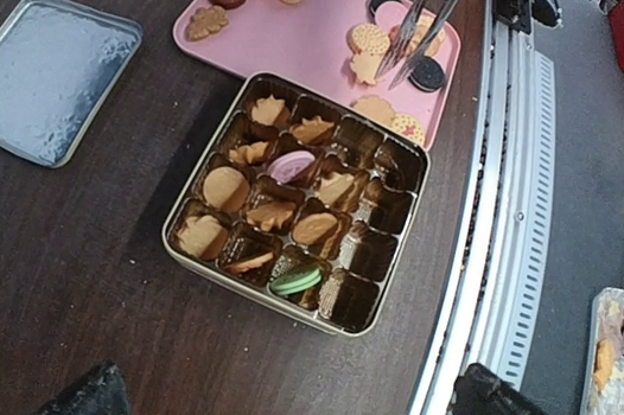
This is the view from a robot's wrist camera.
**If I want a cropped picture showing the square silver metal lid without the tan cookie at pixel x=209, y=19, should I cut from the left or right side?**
right

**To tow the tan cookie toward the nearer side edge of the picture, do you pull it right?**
no

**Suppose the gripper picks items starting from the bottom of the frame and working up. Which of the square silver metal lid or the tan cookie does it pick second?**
the tan cookie

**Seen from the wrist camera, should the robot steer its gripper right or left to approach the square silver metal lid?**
left

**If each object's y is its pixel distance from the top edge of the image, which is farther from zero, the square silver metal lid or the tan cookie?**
the square silver metal lid

